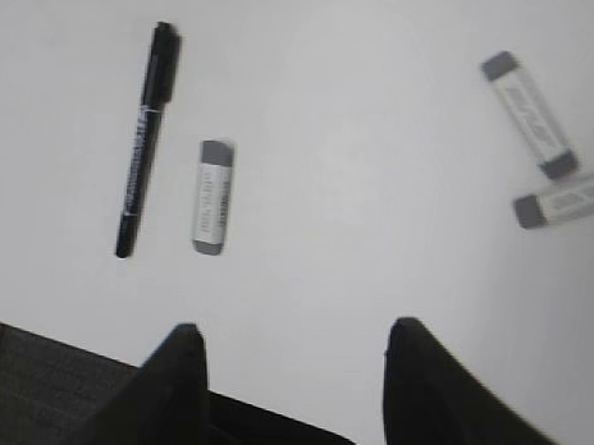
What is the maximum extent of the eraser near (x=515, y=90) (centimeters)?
6.6 cm
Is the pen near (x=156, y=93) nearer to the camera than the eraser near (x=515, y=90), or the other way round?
the eraser
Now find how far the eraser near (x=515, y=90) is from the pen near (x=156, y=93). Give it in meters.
0.191 m
